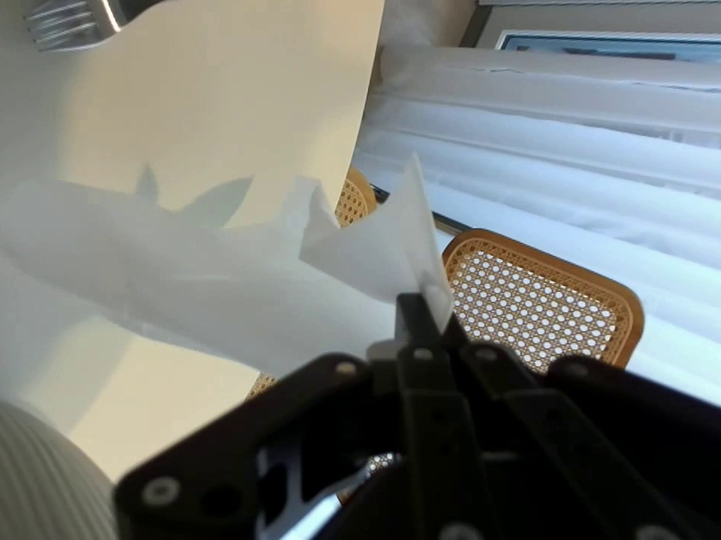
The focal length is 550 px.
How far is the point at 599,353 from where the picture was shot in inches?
27.93

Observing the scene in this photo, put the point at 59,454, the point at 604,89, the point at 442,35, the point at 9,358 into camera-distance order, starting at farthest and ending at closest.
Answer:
the point at 442,35
the point at 604,89
the point at 9,358
the point at 59,454

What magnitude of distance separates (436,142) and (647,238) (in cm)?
46.6

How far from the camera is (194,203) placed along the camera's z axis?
35.1cm

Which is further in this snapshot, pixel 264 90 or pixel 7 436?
pixel 264 90

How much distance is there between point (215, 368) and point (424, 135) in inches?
37.83

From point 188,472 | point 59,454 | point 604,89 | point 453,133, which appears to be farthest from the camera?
point 453,133

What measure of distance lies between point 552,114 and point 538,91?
0.204ft

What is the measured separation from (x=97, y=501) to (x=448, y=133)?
112.2 cm

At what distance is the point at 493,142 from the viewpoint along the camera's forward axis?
117.1 centimetres

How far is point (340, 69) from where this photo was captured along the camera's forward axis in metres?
0.391

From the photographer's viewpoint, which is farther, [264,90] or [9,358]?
[264,90]

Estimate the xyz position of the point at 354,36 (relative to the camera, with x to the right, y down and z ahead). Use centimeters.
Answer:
(-0.4, -16.5, 38.9)

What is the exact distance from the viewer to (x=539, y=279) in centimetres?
74.8

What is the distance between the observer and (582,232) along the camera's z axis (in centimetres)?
108.3

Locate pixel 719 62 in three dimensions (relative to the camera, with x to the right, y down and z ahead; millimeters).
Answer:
(686, -400, 1115)

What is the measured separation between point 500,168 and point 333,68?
839 mm

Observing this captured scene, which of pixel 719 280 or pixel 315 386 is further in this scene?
pixel 719 280

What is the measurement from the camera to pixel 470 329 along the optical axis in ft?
2.593

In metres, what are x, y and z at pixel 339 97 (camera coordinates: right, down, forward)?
(-0.015, -0.125, 0.399)

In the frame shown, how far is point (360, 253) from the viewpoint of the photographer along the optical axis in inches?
7.80

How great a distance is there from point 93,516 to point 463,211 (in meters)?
1.168

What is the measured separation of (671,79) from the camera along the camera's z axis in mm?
1027
